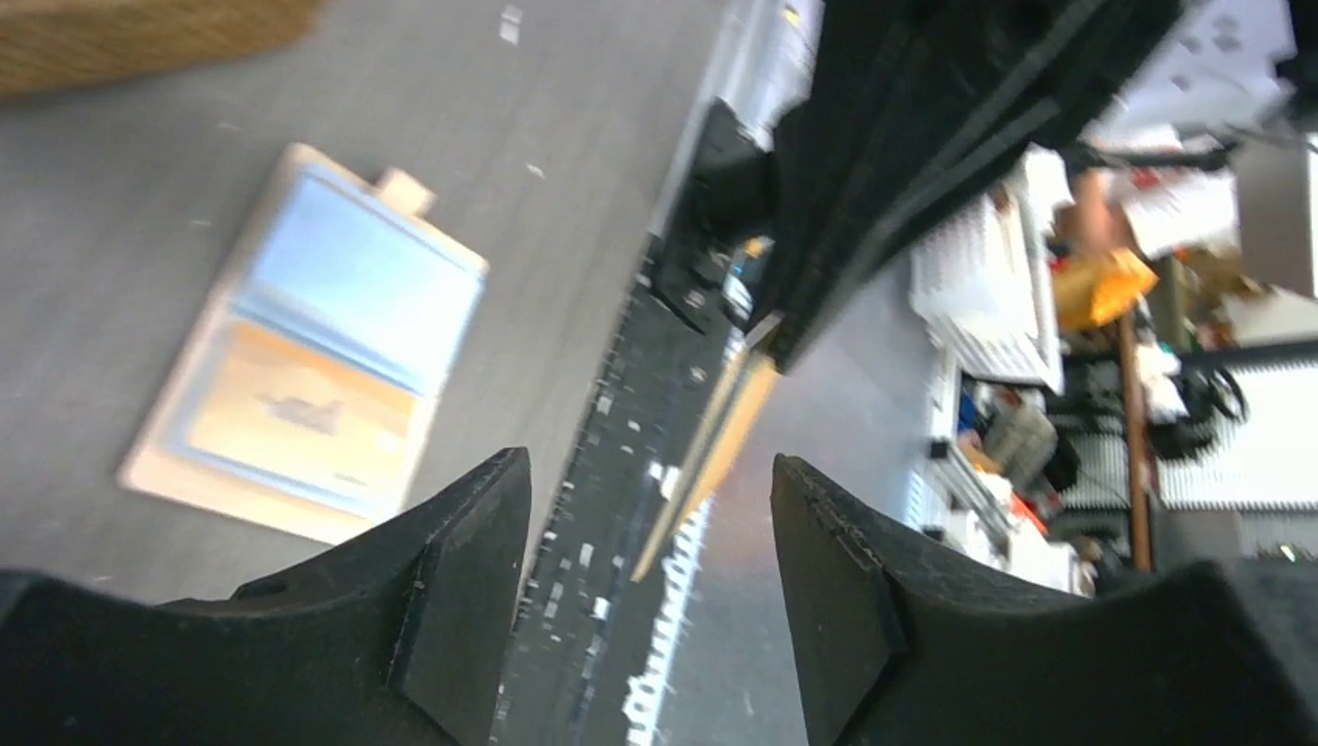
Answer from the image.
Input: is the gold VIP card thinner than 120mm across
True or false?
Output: true
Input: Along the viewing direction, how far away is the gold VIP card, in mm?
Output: 283mm
